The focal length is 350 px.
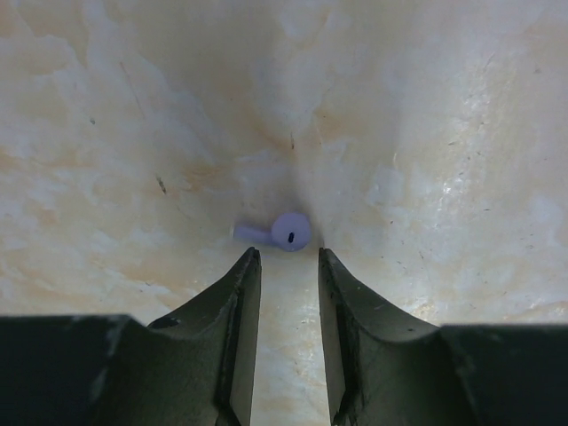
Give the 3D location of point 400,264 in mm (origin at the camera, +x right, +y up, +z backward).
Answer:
(50, -22, -153)

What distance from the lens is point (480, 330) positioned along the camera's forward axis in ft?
0.109

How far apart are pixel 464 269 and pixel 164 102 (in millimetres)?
142

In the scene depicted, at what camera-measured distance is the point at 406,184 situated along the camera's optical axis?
0.441 feet

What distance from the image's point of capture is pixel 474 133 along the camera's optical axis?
0.123 meters

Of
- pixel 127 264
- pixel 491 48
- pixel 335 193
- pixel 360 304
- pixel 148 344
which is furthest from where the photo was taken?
pixel 127 264

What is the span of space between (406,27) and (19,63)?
0.438 feet

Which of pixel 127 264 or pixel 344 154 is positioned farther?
pixel 127 264

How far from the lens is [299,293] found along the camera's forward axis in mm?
166

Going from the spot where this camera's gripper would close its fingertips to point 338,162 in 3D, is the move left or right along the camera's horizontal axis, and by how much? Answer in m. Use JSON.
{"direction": "right", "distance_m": 0.018}

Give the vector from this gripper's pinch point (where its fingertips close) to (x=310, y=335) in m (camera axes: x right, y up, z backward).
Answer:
(0.010, -0.044, -0.031)

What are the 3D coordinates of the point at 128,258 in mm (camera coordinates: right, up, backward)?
(-75, -21, -163)

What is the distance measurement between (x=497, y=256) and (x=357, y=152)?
0.259 ft

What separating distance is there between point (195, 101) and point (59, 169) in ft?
0.219

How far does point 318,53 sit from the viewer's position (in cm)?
11.4

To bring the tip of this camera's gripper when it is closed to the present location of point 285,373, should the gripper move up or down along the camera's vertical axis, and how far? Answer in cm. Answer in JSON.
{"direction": "down", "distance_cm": 7.2}

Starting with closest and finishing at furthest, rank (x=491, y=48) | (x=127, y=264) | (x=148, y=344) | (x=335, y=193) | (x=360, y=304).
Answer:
(x=148, y=344) < (x=360, y=304) < (x=491, y=48) < (x=335, y=193) < (x=127, y=264)

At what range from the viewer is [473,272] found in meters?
0.153

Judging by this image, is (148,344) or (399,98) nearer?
(148,344)

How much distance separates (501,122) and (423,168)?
1.17 inches

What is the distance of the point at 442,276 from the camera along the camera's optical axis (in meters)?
0.155

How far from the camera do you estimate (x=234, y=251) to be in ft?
0.512

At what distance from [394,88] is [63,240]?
0.157 metres

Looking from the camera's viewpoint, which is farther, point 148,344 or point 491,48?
point 491,48

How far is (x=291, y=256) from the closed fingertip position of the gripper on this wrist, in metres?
0.006

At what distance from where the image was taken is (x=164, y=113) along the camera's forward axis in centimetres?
12.7

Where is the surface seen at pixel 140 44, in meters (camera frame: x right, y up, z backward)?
(-0.050, 0.057, -0.116)
